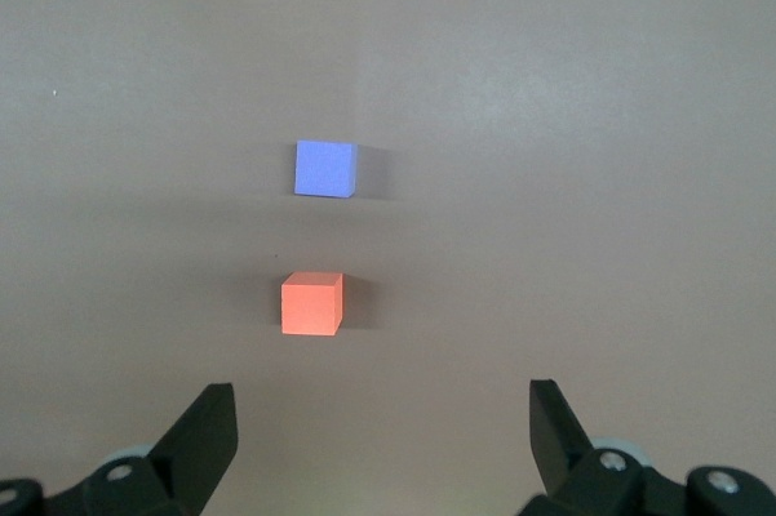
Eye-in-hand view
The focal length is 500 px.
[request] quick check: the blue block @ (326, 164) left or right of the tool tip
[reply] Left for the blue block @ (326, 164).
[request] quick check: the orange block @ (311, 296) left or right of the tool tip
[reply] Left for the orange block @ (311, 296).
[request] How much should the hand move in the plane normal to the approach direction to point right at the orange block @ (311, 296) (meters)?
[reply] Move 0.107 meters to the left and 0.090 meters down.
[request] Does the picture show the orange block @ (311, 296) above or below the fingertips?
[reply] In the picture, the orange block @ (311, 296) is above the fingertips.
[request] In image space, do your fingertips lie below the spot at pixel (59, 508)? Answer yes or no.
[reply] No.
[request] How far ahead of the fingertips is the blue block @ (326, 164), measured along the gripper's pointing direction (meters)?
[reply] 0.402 meters in the pointing direction.
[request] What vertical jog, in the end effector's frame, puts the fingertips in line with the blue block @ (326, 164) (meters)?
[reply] The up/down move of the end effector in its own frame that lines it up with the blue block @ (326, 164) is 0.063 meters up.
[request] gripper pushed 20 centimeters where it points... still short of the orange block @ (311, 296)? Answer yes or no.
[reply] yes
